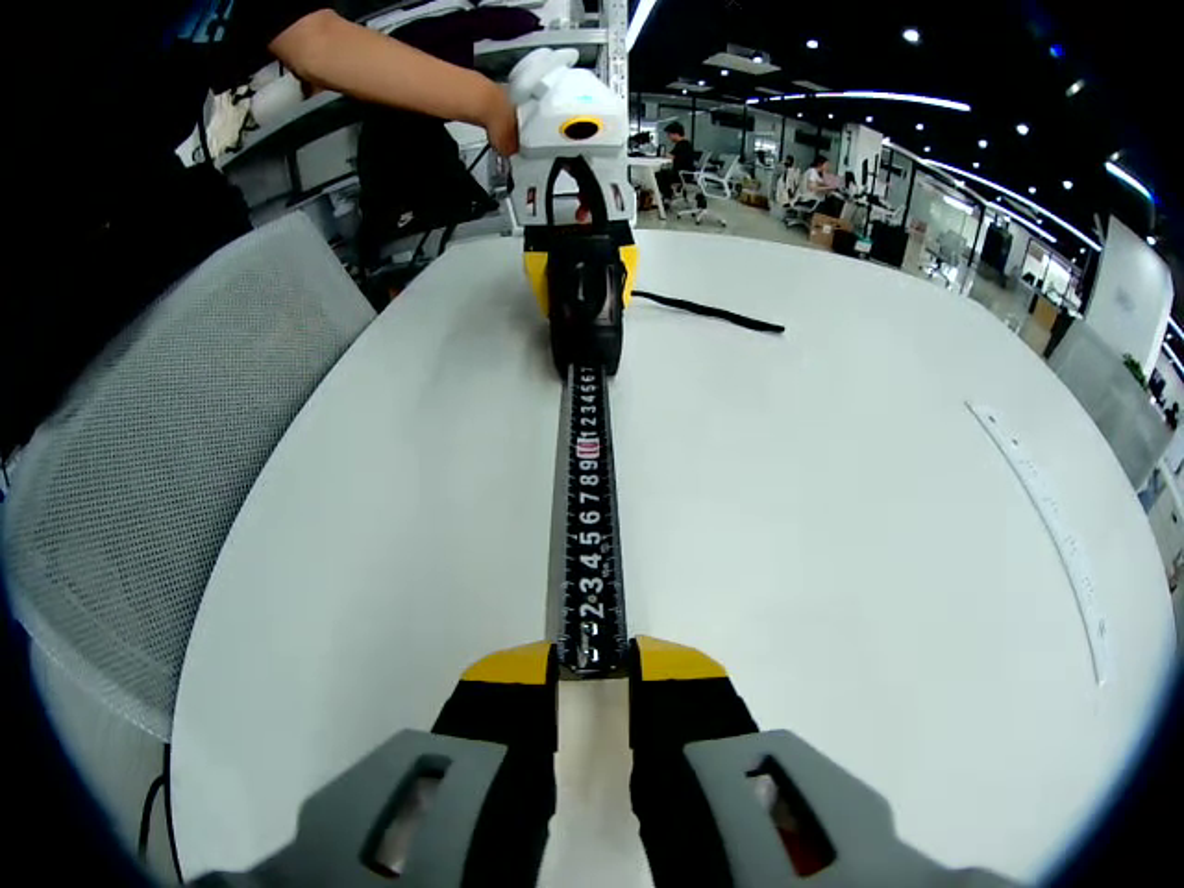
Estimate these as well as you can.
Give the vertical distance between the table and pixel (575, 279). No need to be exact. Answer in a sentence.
Measured up from the table, pixel (575, 279) is at 7 cm.
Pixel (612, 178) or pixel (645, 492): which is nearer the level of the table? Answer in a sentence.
The one that's lower is pixel (645, 492).
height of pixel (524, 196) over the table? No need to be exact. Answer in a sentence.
Pixel (524, 196) is 11 cm above the table.
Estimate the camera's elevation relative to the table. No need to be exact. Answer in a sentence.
The lens's height over the table is 14 cm.
